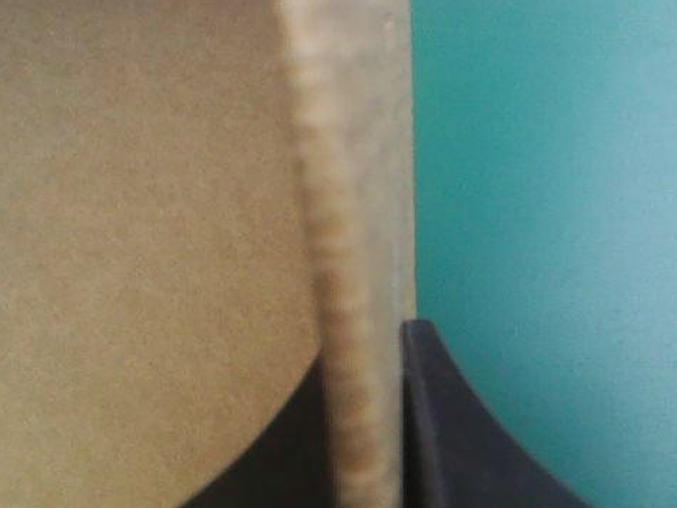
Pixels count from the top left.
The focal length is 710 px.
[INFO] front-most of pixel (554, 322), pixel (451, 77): pixel (554, 322)
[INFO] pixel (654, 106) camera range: 38.9 cm
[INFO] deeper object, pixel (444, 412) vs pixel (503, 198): pixel (503, 198)
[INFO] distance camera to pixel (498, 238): 40.2 cm
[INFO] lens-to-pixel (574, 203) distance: 39.1 cm
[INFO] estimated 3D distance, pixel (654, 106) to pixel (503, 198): 9.9 cm
